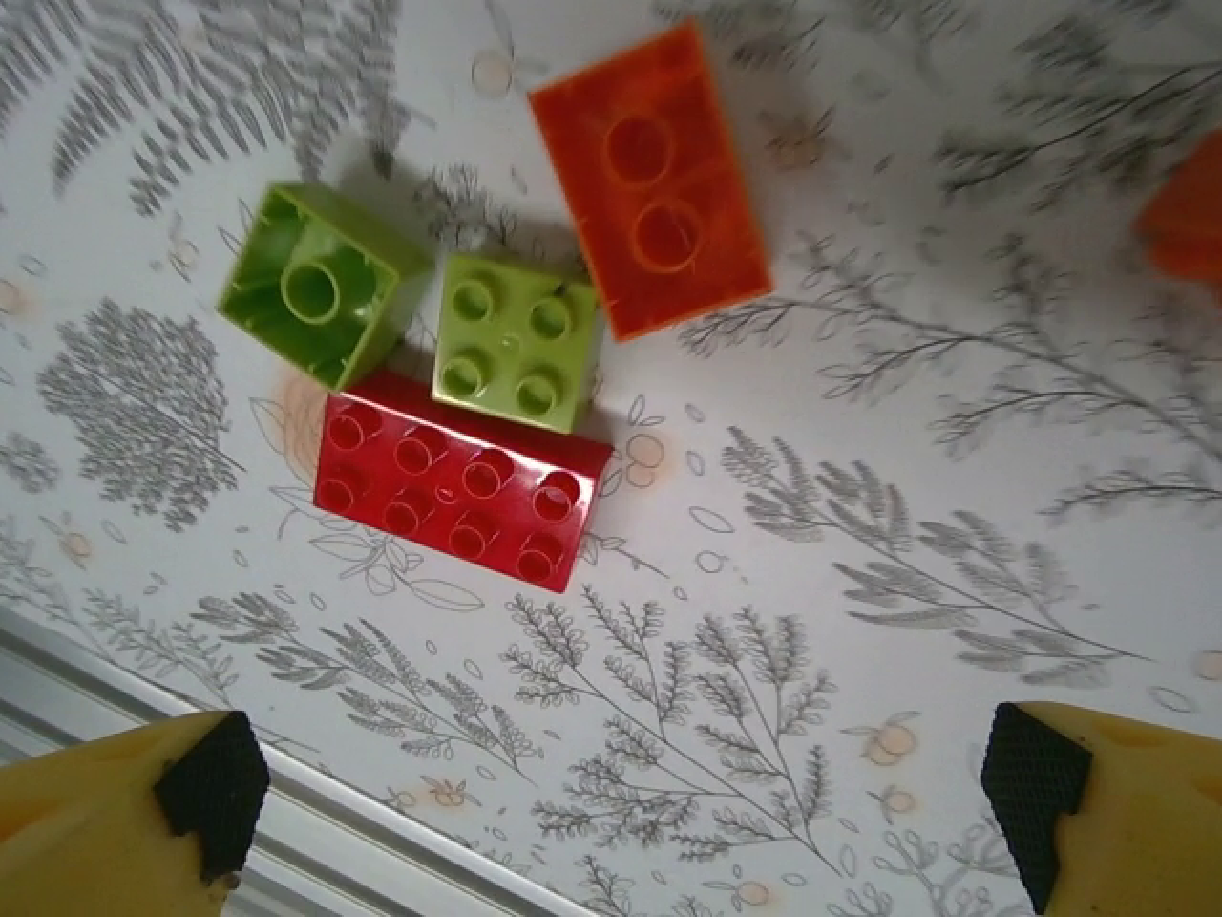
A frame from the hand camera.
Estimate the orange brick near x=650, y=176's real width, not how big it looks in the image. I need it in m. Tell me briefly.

It measures about 0.032 metres.

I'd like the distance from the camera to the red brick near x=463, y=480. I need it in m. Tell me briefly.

Maybe 0.162 metres.

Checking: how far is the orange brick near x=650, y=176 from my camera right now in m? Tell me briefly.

Estimated at 0.135 metres.

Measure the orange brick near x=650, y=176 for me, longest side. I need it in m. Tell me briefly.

Maybe 0.048 metres.

